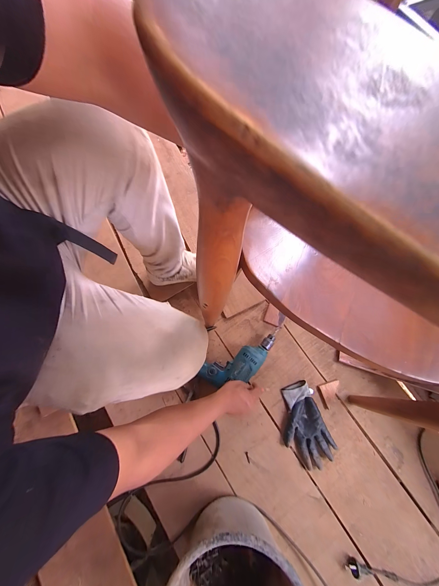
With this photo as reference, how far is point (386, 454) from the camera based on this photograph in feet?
2.03

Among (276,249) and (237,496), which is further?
(237,496)

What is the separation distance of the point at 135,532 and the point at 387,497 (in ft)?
3.84

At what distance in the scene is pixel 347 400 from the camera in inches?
25.42

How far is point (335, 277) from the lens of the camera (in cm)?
27.7

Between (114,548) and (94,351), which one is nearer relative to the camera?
(94,351)

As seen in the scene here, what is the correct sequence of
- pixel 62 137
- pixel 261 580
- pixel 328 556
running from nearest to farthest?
1. pixel 62 137
2. pixel 261 580
3. pixel 328 556

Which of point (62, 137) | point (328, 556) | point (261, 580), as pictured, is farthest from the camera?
point (328, 556)

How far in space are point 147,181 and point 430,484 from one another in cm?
102.9

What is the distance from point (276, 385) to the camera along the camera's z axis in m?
0.66

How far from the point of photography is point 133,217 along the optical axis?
0.39 metres

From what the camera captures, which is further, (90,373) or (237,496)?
(237,496)

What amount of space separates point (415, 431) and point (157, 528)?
1.25 metres

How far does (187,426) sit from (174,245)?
0.40 metres

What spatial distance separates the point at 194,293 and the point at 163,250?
21.5 centimetres

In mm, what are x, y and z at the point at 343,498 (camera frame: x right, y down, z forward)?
(341, 563, 590)

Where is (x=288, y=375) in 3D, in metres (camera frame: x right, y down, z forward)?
(0.213, 0.256, 0.668)

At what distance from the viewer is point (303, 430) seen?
2.026 feet

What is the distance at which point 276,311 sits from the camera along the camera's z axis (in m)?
0.71

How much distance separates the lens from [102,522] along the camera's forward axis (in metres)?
0.58

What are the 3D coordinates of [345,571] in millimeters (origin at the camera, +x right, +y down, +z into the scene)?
(321, 710, 548)

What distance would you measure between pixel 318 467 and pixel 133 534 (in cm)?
108.2

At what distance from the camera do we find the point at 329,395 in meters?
0.65
